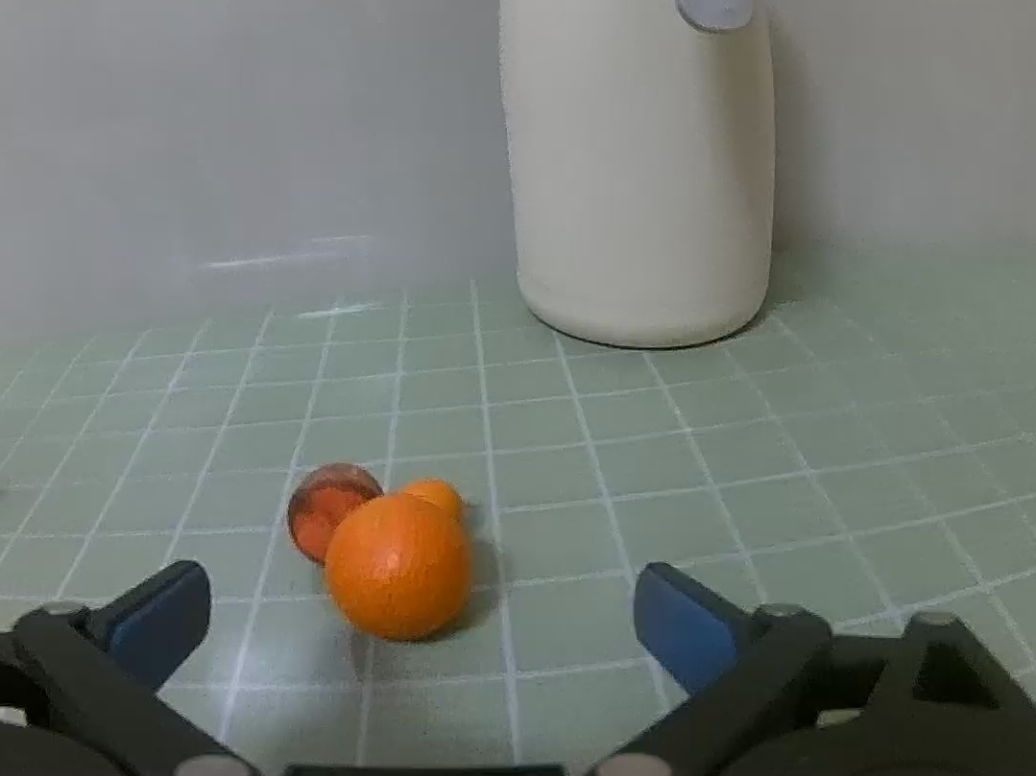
true width of the orange at (397,556)	4 cm
distance camera to the tall white bottle at (638,81)	25 cm
